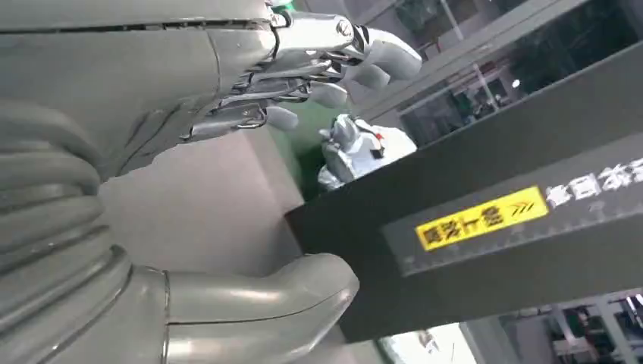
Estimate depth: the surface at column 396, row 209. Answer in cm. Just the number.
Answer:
30.8
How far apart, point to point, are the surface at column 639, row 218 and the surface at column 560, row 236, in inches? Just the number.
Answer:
1.9
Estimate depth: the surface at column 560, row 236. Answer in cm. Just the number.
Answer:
25.1
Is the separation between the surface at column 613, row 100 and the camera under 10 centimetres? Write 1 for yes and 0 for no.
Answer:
0
